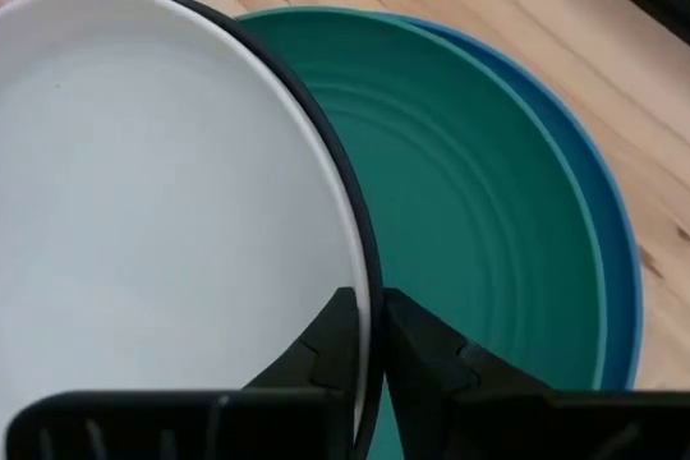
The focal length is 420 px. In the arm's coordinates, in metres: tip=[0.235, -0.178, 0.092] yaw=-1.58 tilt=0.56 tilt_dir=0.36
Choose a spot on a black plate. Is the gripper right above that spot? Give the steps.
Black plate: at (371, 260)
Where the gripper would land: (400, 299)
Offset right in the image ≈ -0.001 m
Offset up in the image ≈ 0.011 m
Image right, in the arm's axes = (cos(yaw), sin(yaw)) = (cos(-1.58), sin(-1.58)) = (-0.009, -1.000)
Image up, in the arm's axes = (-sin(yaw), cos(yaw)) = (1.000, -0.009)
Move = offset right × image right + offset up × image up = -0.001 × (-0.009, -1.000) + 0.011 × (1.000, -0.009) = (0.011, 0.001) m
Target = tip + move = (0.235, -0.178) + (0.011, 0.001) = (0.246, -0.177) m
Length of the move = √(0.011² + 0.001²) = 0.011 m
Lined up (within 0.02 m)? 0.011 < 0.02, so yes
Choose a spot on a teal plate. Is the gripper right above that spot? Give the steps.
Teal plate: at (481, 192)
Where the gripper would land: (400, 299)
Offset right in the image ≈ 0.039 m
Offset up in the image ≈ 0.049 m
Image right, in the arm's axes = (cos(yaw), sin(yaw)) = (cos(-1.58), sin(-1.58)) = (-0.009, -1.000)
Image up, in the arm's axes = (-sin(yaw), cos(yaw)) = (1.000, -0.009)
Move = offset right × image right + offset up × image up = 0.039 × (-0.009, -1.000) + 0.049 × (1.000, -0.009) = (0.049, -0.039) m
Target = tip + move = (0.235, -0.178) + (0.049, -0.039) = (0.284, -0.217) m
Length of the move = √(0.049² + (-0.039)²) = 0.063 m
Lined up (within 0.02 m)? 0.063 ≥ 0.02, so no
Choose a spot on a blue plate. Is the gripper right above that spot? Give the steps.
Blue plate: at (597, 217)
Where the gripper would land: (400, 299)
Offset right in the image ≈ 0.084 m
Offset up in the image ≈ 0.035 m
Image right, in the arm's axes = (cos(yaw), sin(yaw)) = (cos(-1.58), sin(-1.58)) = (-0.009, -1.000)
Image up, in the arm's axes = (-sin(yaw), cos(yaw)) = (1.000, -0.009)
Move = offset right × image right + offset up × image up = 0.084 × (-0.009, -1.000) + 0.035 × (1.000, -0.009) = (0.034, -0.084) m
Target = tip + move = (0.235, -0.178) + (0.034, -0.084) = (0.269, -0.262) m
Length of the move = √(0.034² + (-0.084)²) = 0.091 m
Lined up (within 0.02 m)? 0.091 ≥ 0.02, so no
